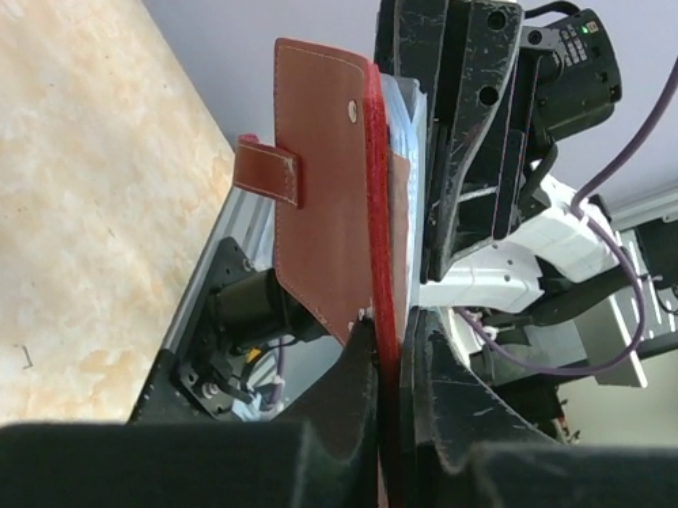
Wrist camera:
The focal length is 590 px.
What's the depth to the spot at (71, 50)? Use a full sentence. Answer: The camera sees the spot at (71, 50) at a depth of 19.3 in.
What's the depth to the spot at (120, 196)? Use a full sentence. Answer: The camera sees the spot at (120, 196) at a depth of 19.2 in.
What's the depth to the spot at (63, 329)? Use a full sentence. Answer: The camera sees the spot at (63, 329) at a depth of 15.2 in.
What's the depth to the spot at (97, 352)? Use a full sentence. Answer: The camera sees the spot at (97, 352) at a depth of 15.9 in.
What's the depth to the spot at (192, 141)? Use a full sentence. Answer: The camera sees the spot at (192, 141) at a depth of 25.1 in.
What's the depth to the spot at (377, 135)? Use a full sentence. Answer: The camera sees the spot at (377, 135) at a depth of 4.4 in.
